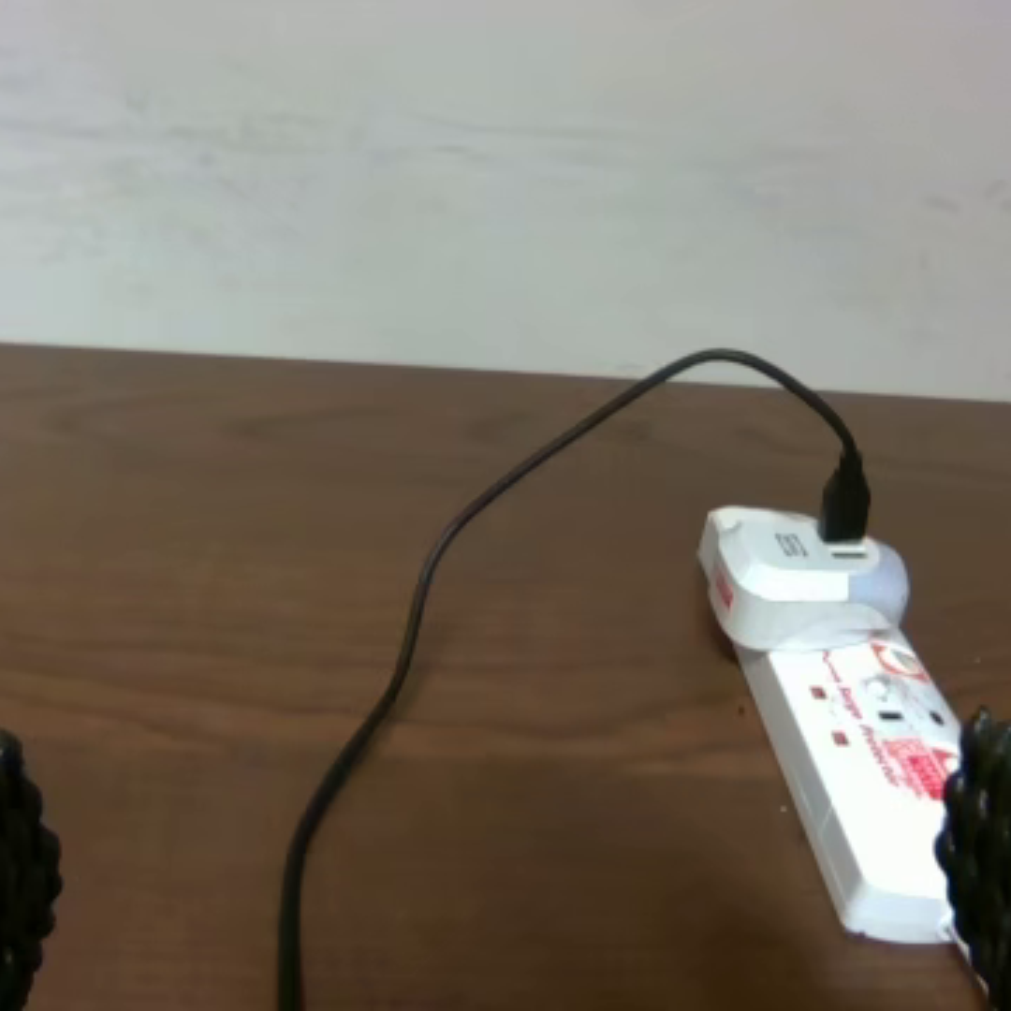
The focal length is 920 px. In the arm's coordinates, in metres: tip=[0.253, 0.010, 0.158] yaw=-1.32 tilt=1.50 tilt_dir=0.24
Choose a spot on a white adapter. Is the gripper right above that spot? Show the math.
White adapter: pixel (801, 571)
Where the gripper would land: below the image
Offset right in the image ~ 0.123 m
Offset up in the image ~ 0.213 m
Image right, in the arm's axes = (cos(yaw), sin(yaw)) = (cos(-1.32), sin(-1.32)) = (0.248, -0.969)
Image up, in the arm's axes = (-sin(yaw), cos(yaw)) = (0.969, 0.248)
Move = offset right * image right + offset up * image up = 0.123 * (0.248, -0.969) + 0.213 * (0.969, 0.248) = (0.237, -0.066) m
Goal = tip + move = (0.253, 0.010) + (0.237, -0.066) = (0.490, -0.056) m
Distance to move = sqrt(0.237**2 + (-0.066)**2) = 0.246 m
Lined up (within 0.02 m)? 0.246 >= 0.02, so no
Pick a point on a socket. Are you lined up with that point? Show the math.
Socket: pixel (866, 742)
Where the gripper would land: below the image
Offset right in the image ~ 0.134 m
Offset up in the image ~ 0.158 m
Image right, in the arm's axes = (cos(yaw), sin(yaw)) = (cos(-1.32), sin(-1.32)) = (0.248, -0.969)
Image up, in the arm's axes = (-sin(yaw), cos(yaw)) = (0.969, 0.248)
Move = offset right * image right + offset up * image up = 0.134 * (0.248, -0.969) + 0.158 * (0.969, 0.248) = (0.186, -0.091) m
Goal = tip + move = (0.253, 0.010) + (0.186, -0.091) = (0.439, -0.081) m
Distance to move = sqrt(0.186**2 + (-0.091)**2) = 0.207 m
Lined up (within 0.02 m)? 0.207 >= 0.02, so no
